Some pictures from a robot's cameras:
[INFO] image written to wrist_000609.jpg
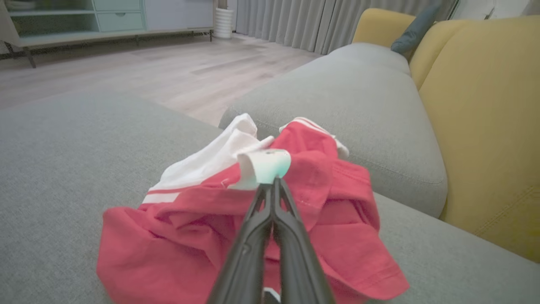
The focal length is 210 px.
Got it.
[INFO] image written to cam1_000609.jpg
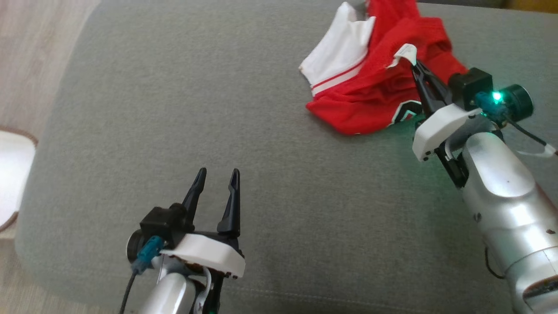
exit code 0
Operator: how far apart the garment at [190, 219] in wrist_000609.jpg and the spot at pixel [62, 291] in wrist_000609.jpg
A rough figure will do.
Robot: Around 112 mm.
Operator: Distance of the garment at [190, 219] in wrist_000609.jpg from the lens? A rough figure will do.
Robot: Around 134 mm.
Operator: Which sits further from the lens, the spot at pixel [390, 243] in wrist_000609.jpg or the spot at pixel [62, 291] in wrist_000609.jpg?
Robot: The spot at pixel [390, 243] in wrist_000609.jpg.
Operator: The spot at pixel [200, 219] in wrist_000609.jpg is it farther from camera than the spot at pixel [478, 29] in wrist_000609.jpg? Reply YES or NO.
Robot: NO.
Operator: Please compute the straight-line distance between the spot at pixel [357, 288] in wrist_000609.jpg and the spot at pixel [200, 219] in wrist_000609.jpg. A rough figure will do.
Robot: Around 116 mm.
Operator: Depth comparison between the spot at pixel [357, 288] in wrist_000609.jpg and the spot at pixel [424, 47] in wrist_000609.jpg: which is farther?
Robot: The spot at pixel [424, 47] in wrist_000609.jpg.
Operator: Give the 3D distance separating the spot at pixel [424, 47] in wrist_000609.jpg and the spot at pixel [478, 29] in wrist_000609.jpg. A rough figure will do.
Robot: Around 881 mm.
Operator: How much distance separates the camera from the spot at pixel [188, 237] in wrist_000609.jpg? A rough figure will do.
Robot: Around 136 mm.
